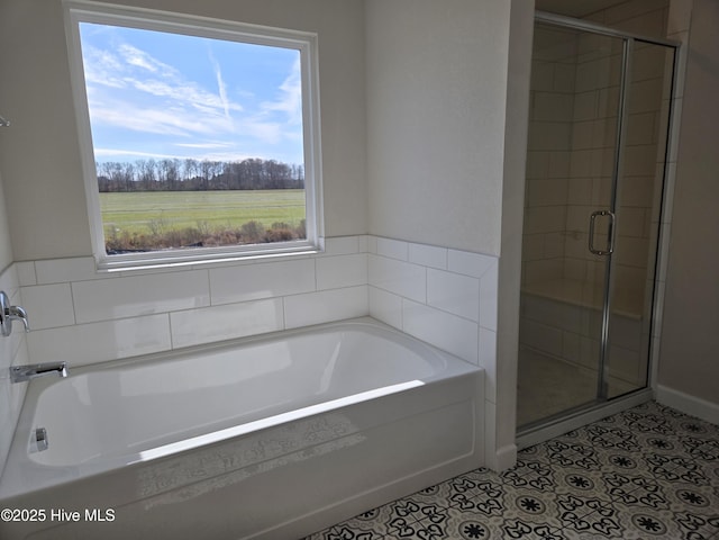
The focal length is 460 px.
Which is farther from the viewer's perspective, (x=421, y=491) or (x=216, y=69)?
(x=216, y=69)

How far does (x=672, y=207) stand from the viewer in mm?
2525

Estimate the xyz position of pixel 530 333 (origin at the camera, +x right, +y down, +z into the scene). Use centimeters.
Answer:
(93, 34, 248)

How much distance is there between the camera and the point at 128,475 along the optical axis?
1.42 m

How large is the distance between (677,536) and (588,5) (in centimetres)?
305

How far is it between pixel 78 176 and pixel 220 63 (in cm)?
93

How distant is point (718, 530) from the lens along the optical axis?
171cm

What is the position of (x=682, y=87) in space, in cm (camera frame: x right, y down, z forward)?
(171, -97, 243)

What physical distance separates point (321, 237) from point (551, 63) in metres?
1.58

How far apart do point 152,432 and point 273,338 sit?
0.75 meters

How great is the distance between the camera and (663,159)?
253cm

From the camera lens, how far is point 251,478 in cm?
161

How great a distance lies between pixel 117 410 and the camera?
2.15 meters

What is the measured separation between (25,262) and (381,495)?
1853 millimetres

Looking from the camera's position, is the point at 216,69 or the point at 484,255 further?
the point at 216,69

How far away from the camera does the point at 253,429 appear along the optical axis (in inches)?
63.2

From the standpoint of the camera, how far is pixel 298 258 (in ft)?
8.81

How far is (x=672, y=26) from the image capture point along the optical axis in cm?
247

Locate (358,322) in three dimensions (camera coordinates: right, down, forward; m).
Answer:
(0.00, 0.32, 2.82)

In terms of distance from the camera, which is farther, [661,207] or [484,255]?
[661,207]

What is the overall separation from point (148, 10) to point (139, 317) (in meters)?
1.47
